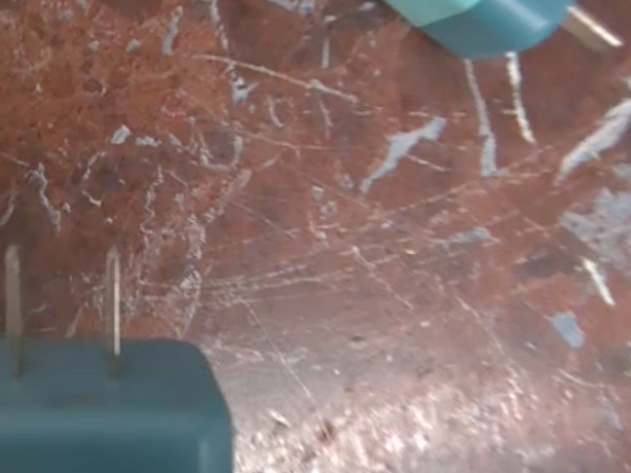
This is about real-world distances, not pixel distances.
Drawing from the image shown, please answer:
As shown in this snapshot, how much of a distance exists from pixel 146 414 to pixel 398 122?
0.322 feet

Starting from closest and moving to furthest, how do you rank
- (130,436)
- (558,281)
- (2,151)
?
(130,436) → (2,151) → (558,281)

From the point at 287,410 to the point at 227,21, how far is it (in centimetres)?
8.2

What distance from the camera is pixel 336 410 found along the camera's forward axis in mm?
162

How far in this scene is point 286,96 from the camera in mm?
148

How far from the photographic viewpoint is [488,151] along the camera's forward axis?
16.5 centimetres

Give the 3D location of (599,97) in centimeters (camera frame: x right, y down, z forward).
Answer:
(5.6, -2.9, 17.1)

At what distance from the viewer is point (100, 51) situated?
133 mm

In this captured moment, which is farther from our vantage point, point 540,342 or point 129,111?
point 540,342

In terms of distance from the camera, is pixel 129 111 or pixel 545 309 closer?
pixel 129 111

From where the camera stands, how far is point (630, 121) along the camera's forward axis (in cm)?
17.4

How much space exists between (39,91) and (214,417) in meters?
0.083

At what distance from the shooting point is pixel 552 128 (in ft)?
0.553

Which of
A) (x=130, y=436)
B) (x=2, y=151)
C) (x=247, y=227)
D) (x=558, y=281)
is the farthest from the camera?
(x=558, y=281)

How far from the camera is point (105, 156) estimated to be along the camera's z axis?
0.136 m

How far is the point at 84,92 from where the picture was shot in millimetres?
133

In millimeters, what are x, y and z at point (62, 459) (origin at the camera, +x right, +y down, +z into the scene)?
(-28, 25, 73)

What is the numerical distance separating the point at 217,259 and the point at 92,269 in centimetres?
2.8

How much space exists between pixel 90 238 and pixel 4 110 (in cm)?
3.2

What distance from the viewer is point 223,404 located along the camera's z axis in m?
0.082

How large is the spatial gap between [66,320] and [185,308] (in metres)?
0.027

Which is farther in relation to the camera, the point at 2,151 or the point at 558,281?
the point at 558,281

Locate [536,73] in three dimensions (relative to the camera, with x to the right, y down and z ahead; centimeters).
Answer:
(4.3, -3.3, 16.5)
